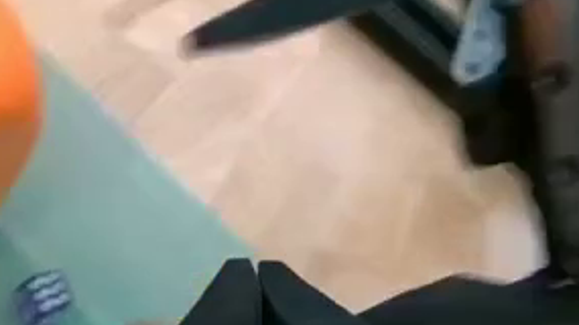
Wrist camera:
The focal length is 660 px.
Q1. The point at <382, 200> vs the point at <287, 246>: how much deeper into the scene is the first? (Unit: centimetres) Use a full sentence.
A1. The range offset of the point at <382, 200> beyond the point at <287, 246> is 5.3 centimetres.

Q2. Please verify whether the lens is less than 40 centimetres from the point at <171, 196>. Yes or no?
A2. yes

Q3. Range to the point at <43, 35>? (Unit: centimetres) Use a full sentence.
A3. The camera is separated from the point at <43, 35> by 25.2 centimetres.

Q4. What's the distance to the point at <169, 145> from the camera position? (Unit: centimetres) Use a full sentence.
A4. The photo places the point at <169, 145> at a depth of 26.1 centimetres.

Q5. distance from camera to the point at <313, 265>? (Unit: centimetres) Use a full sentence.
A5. The point at <313, 265> is at a depth of 27.3 centimetres.

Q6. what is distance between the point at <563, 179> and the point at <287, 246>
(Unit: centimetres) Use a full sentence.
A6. The direct distance between the point at <563, 179> and the point at <287, 246> works out to 13.8 centimetres.

